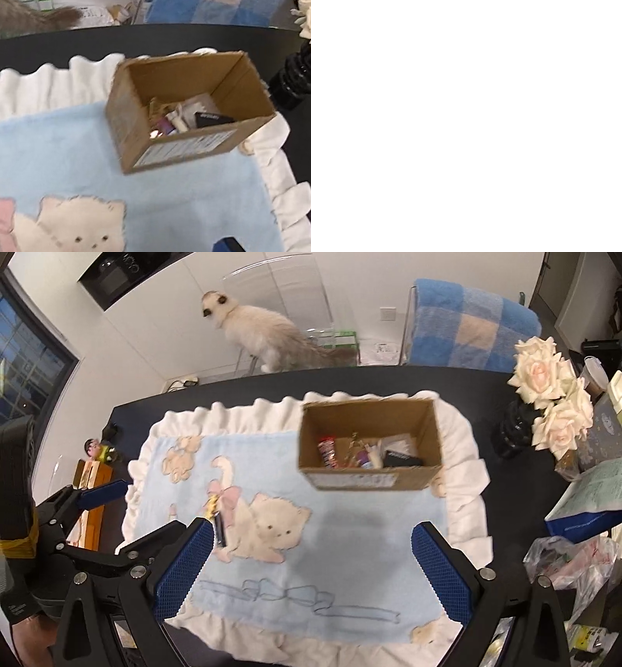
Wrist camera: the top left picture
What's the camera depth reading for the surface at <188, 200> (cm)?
39.2 cm

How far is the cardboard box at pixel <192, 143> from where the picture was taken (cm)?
33.6 cm

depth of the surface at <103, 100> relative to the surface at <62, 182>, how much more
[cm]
7.0 cm

